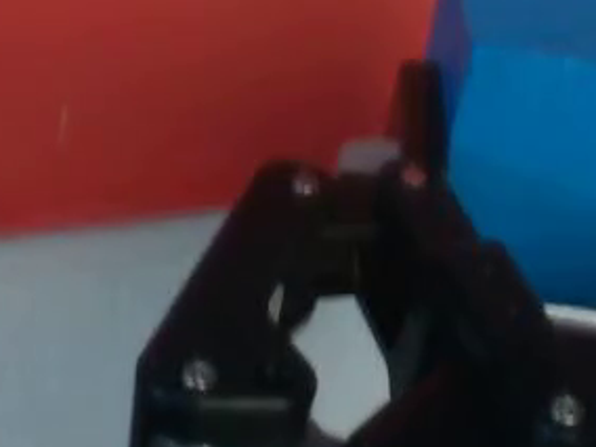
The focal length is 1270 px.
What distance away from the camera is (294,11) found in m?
0.370

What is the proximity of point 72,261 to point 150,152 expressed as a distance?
0.044 m

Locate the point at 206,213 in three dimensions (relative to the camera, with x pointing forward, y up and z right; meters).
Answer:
(0.389, 0.003, -0.028)

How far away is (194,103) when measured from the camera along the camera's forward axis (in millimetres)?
379

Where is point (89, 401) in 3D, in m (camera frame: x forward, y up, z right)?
(0.412, -0.057, -0.067)

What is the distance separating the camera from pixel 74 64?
1.234 ft

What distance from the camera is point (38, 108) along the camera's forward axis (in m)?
0.380

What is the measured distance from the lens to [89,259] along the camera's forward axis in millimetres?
397

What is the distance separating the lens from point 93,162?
0.385 metres

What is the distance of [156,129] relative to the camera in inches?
15.02

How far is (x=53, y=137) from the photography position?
38.3cm

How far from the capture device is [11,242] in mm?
396

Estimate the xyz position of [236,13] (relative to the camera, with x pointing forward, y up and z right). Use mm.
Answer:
(370, 59, -17)
